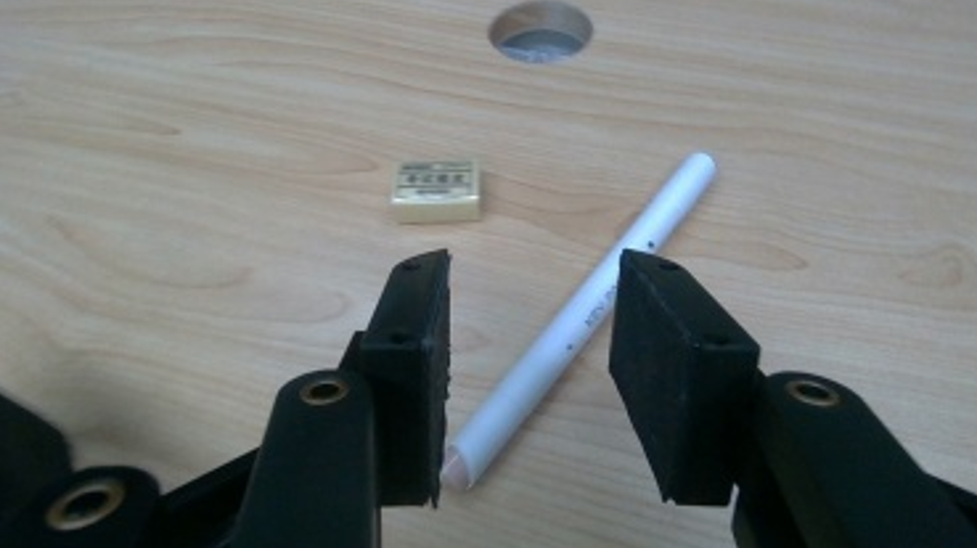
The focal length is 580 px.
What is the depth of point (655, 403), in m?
0.086
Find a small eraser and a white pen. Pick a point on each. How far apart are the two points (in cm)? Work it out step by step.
Small eraser: at (435, 194), depth ≈ 20.9 cm
White pen: at (533, 374), depth ≈ 17.0 cm
Gap in the image plane ≈ 6.7 cm
Depth gap = 20.9 - 17.0 = 3.9 cm
Total distance = sqrt(gap in the image plane^2 + depth gap^2) = sqrt(6.7^2 + 3.9^2) = 7.8 cm
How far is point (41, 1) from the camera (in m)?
0.330
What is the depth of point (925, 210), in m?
0.203
